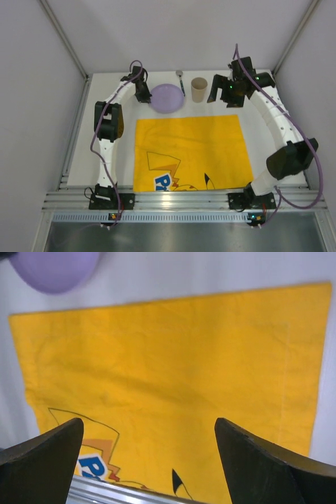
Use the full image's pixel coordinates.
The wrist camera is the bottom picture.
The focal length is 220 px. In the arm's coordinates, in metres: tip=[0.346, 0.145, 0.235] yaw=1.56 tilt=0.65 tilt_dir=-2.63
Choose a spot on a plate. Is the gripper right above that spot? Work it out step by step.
Plate: at (57, 268)
Going straight down, the gripper lands at: (200, 362)
Error right in the picture ≈ -0.250 m
Error up in the picture ≈ 0.142 m
Picture right, in the arm's axes = (cos(yaw), sin(yaw)) = (cos(1.56), sin(1.56)) = (0.011, 1.000)
Picture up, in the arm's axes = (-sin(yaw), cos(yaw)) = (-1.000, 0.011)
Move = error right × picture right + error up × picture up = -0.250 × (0.011, 1.000) + 0.142 × (-1.000, 0.011) = (-0.145, -0.248) m
Goal = tip + move = (0.346, 0.145) + (-0.145, -0.248) = (0.201, -0.103) m
Length of the move = √((-0.145)² + (-0.248)²) = 0.287 m
Lined up (within 0.02 m)? 0.287 ≥ 0.02, so no
